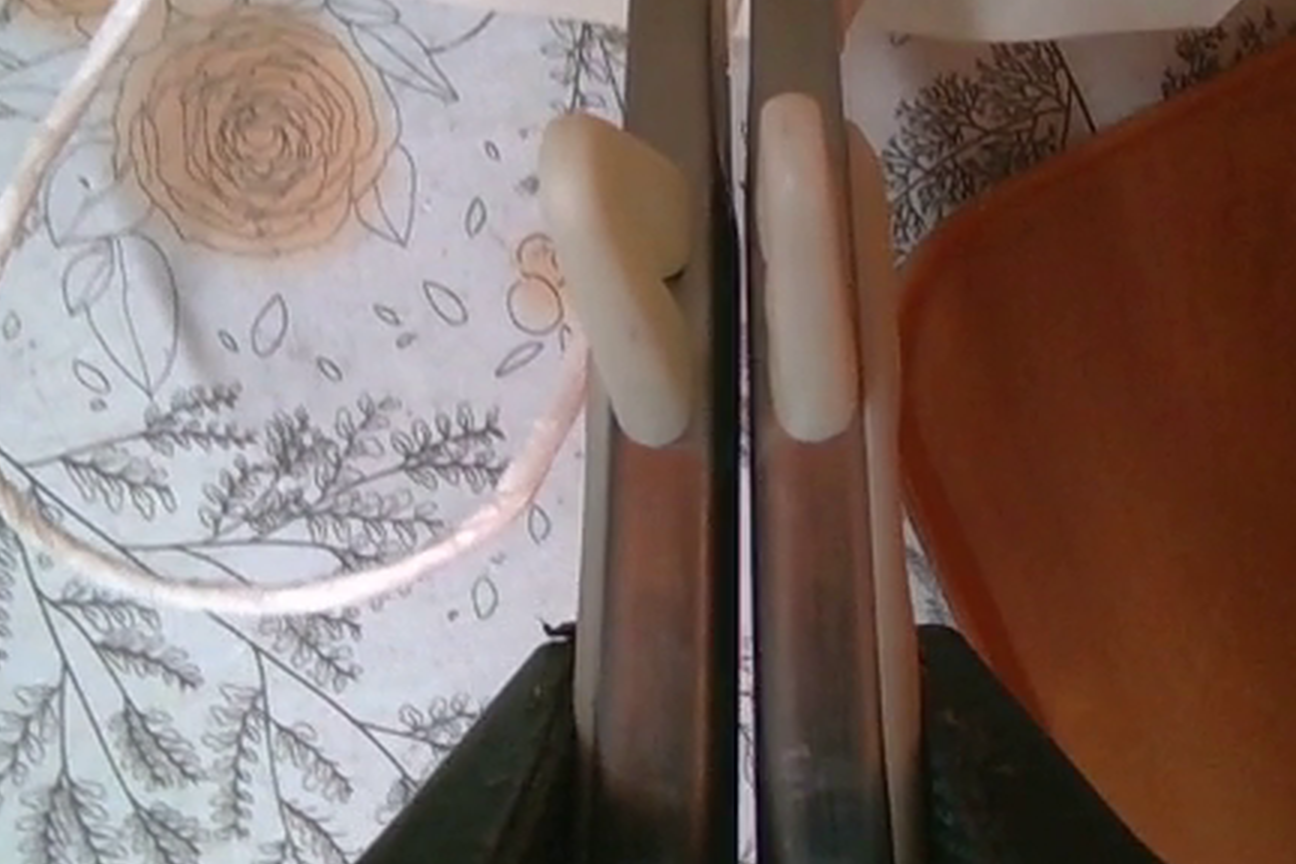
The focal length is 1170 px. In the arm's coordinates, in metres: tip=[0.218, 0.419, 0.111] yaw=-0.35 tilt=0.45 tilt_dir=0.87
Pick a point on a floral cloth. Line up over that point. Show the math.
Floral cloth: pixel (235, 139)
Spot straight below the gripper: (742, 690)
Gap right in the image ≈ -0.063 m
Gap up in the image ≈ 0.055 m
Image right, in the arm's axes = (cos(yaw), sin(yaw)) = (cos(-0.35), sin(-0.35)) = (0.939, -0.343)
Image up, in the arm's axes = (-sin(yaw), cos(yaw)) = (0.343, 0.939)
Move = gap right · image right + gap up · image up = -0.063 · (0.939, -0.343) + 0.055 · (0.343, 0.939) = (-0.040, 0.073) m
New position = tip + move = (0.218, 0.419) + (-0.040, 0.073) = (0.178, 0.492) m
Length of the move = √((-0.040)² + 0.073²) = 0.083 m
Lined up already (within 0.02 m)? 0.083 ≥ 0.02, so no
